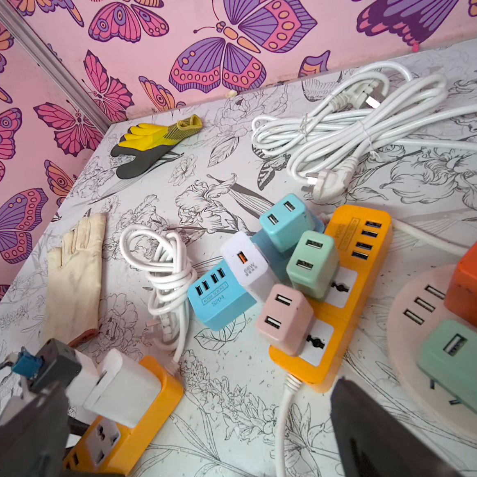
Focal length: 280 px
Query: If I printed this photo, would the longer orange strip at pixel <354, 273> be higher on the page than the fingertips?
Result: Yes.
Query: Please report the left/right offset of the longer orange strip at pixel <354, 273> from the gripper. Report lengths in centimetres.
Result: Something like 13.1 cm to the right.
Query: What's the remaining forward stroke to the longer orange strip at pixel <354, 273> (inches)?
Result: About 5.5 in.
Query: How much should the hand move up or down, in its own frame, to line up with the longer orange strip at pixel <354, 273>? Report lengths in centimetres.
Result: Move the gripper 4.0 cm down.
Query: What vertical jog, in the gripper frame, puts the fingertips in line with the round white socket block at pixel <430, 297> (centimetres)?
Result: You'd move 3.9 cm down.
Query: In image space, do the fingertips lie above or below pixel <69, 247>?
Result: In the frame, the fingertips are below pixel <69, 247>.
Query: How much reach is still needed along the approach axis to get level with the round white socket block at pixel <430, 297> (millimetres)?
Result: I'd say 106 mm.
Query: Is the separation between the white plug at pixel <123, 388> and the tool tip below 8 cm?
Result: no
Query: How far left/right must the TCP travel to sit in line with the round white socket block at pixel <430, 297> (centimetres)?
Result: Should be 17.1 cm to the right.
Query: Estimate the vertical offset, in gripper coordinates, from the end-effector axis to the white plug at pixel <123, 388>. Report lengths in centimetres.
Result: Move 12.0 cm down.
